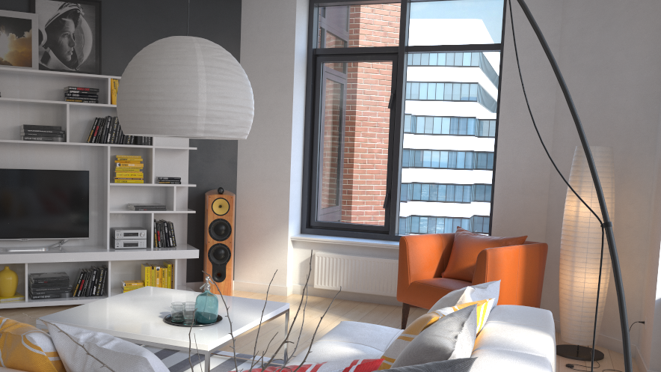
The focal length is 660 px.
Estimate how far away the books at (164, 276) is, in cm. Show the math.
Endpoints: (164, 266), (164, 287)
Real size ≈ 20.0 cm
Size in the image = 287 - 266 = 21 px
Depth = focal length × real size / size in the image = 660 × 20.0 / 21 = 628.6 cm
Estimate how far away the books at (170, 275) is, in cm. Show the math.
Endpoints: (169, 263), (170, 288)
Real size ≈ 24.0 cm
Size in the image = √((170 - 169)² + (288 - 263)²) = 25 px
Depth = focal length × real size / size in the image = 660 × 24.0 / 25 = 633.6 cm
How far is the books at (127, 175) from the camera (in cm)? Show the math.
Endpoints: (115, 175), (143, 175)
Real size ≈ 26.0 cm
Size in the image = 143 - 115 = 28 px
Depth = focal length × real size / size in the image = 660 × 26.0 / 28 = 612.9 cm
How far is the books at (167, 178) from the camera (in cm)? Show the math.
Endpoints: (156, 178), (181, 179)
Real size ≈ 23.1 cm
Size in the image = √((181 - 156)² + (179 - 178)²) = 25 px
Depth = focal length × real size / size in the image = 660 × 23.1 / 25 = 609.8 cm
